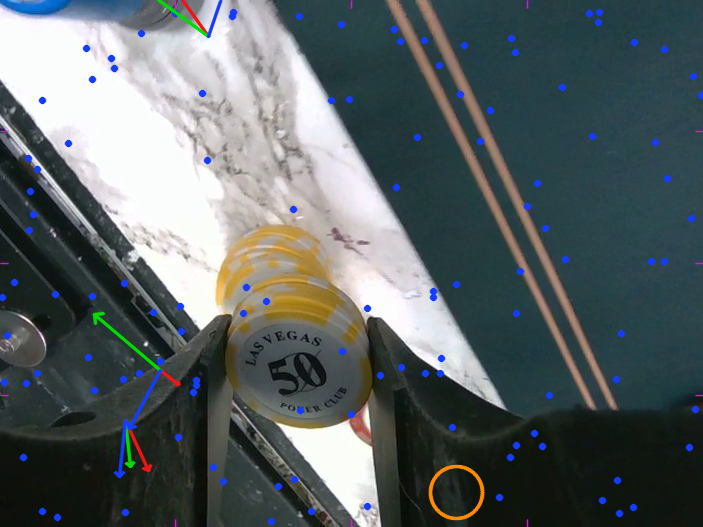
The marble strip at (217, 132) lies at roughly 16.2 cm from the camera.
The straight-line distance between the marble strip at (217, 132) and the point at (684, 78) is 14.5 cm.
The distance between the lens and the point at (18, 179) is 17.7 cm.
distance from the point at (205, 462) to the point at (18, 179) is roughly 14.5 cm
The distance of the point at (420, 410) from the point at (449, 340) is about 11.9 cm.
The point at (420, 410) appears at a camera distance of 7.7 cm.
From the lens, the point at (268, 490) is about 24.2 cm away.
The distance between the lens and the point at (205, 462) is 10.2 cm.
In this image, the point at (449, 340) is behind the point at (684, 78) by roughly 4.7 cm.
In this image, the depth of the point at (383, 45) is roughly 14.6 cm.
